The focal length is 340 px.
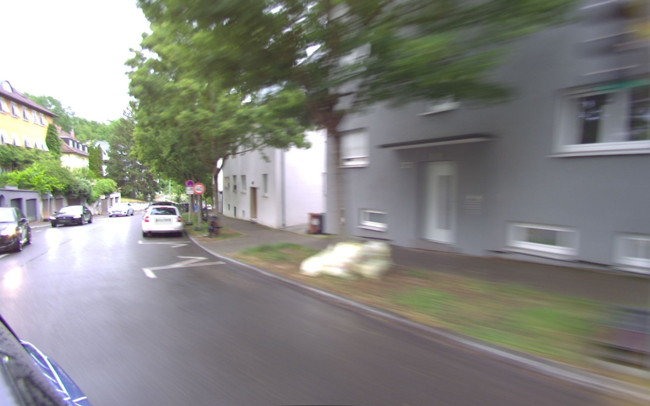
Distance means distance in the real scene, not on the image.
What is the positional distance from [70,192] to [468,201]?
136 feet

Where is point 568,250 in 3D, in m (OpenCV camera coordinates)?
(4.69, 0.89, 6.35)

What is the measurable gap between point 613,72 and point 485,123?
4.60 metres

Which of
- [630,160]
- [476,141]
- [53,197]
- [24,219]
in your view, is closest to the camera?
[630,160]

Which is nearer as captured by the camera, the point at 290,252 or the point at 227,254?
the point at 290,252

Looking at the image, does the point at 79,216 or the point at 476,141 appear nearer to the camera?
the point at 476,141

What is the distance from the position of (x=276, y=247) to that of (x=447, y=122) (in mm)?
5798

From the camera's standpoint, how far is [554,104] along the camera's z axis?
638 cm

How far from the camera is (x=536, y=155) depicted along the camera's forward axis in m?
6.67

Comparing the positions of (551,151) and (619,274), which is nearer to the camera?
(619,274)

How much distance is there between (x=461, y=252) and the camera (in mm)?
7970

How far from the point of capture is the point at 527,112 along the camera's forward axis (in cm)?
676

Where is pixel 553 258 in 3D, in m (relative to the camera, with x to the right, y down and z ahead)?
(4.46, 1.05, 6.47)

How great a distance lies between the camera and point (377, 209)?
1049cm

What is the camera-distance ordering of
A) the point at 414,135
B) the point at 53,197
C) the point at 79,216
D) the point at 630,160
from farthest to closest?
the point at 53,197 > the point at 79,216 > the point at 414,135 > the point at 630,160

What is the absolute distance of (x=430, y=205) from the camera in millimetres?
8939

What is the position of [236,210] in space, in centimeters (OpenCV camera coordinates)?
(-704, 73, 2854)

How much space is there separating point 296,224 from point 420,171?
1022 cm

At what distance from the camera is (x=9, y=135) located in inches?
1386

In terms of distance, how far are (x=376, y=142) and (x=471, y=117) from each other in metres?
3.13

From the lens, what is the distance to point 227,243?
12978 millimetres

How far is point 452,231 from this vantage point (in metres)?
8.46

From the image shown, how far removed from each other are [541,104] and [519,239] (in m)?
2.67
